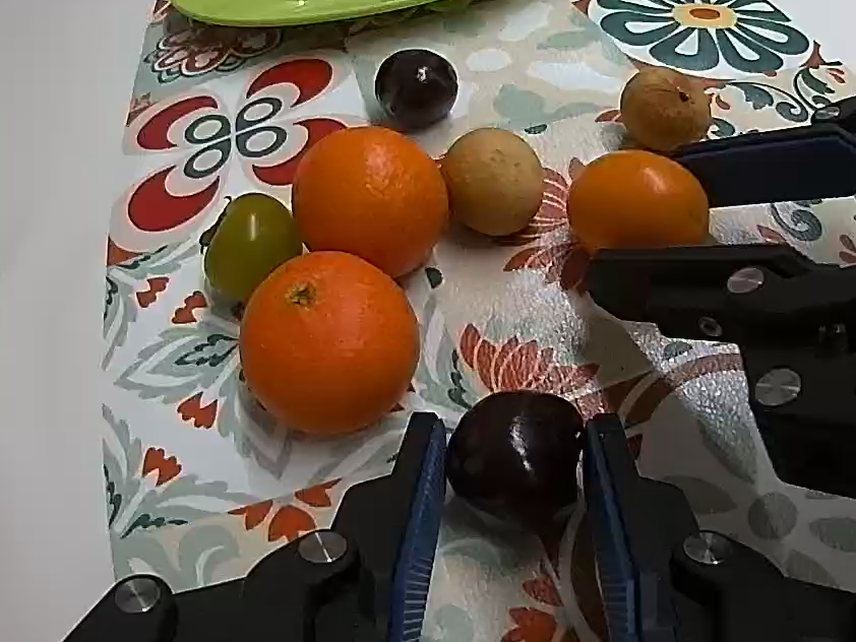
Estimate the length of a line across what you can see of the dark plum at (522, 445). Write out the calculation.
Real size ≈ 2.6 cm
Opposite edges: (494, 515), (544, 393)
Size in pixels = √((544 - 494)² + (515 - 393)²) = 132 px
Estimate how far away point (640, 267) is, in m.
0.132
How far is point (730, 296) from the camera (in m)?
0.105
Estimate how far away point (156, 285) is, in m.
0.166
